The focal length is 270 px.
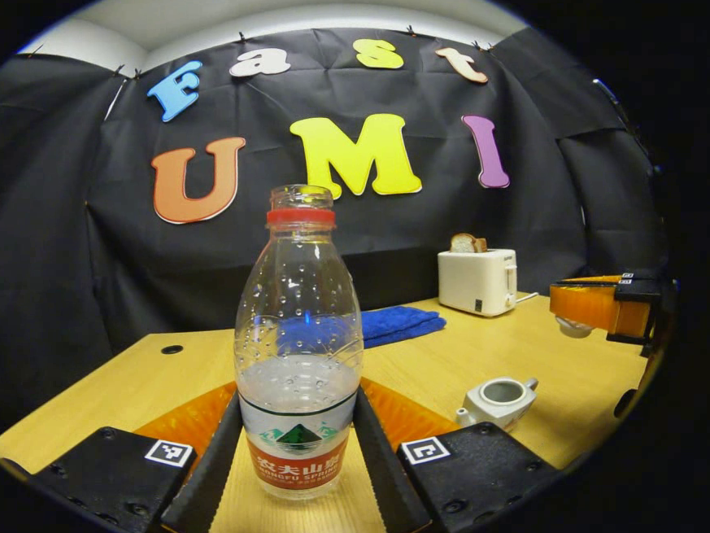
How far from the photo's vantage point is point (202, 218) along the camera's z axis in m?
0.577

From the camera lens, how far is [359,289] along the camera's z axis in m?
0.676

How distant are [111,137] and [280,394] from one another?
3.411 feet

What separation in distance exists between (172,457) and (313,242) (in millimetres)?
103

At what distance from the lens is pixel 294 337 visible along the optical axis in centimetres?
8.9

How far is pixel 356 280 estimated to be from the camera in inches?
26.30

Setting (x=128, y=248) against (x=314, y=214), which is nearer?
(x=314, y=214)

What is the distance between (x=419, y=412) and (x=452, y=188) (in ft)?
2.487

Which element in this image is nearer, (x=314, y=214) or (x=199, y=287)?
(x=314, y=214)

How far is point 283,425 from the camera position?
0.083 meters

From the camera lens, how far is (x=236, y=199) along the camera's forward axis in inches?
23.46

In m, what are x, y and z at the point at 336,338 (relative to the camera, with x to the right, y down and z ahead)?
(-0.006, 0.031, 0.096)

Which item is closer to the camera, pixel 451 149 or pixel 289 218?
pixel 289 218

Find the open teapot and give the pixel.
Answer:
[497,399]

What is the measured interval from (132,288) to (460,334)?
0.842 meters

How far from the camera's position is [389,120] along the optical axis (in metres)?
0.663

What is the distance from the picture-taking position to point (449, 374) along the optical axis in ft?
1.030

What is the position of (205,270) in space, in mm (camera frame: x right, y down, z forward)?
(-376, 9, 579)

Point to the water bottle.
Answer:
(298, 360)
